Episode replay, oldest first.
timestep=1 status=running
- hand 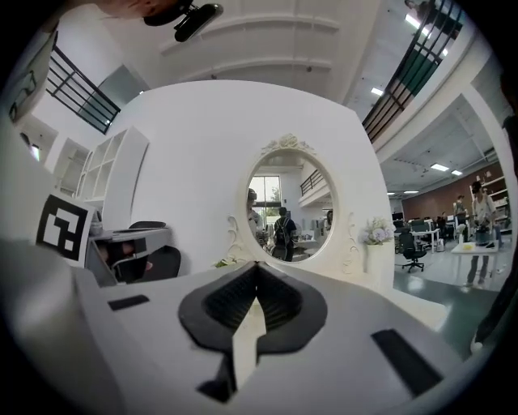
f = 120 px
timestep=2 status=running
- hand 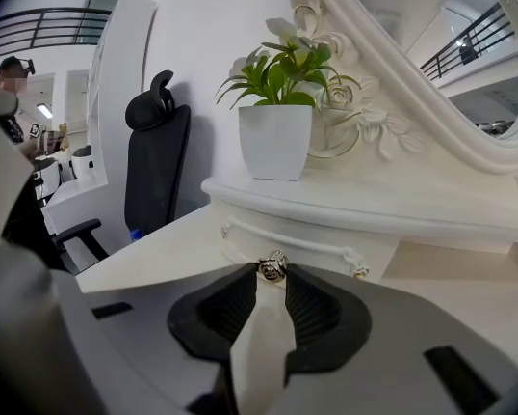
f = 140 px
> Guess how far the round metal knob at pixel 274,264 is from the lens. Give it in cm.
10.6 centimeters
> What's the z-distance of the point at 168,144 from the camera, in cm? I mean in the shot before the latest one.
79.3 centimeters
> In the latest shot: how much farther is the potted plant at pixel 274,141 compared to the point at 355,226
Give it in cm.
4.0 centimeters
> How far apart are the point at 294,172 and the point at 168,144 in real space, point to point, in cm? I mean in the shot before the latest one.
98.6 centimeters
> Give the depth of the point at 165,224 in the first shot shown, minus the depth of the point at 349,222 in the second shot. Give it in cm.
52.3 centimeters
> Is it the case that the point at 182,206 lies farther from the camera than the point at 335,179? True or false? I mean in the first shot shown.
true
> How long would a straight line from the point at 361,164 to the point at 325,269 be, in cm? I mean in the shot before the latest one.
60.9 centimeters
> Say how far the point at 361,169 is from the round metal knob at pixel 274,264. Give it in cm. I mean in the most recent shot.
17.2 centimeters
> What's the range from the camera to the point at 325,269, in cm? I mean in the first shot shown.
46.7 centimeters
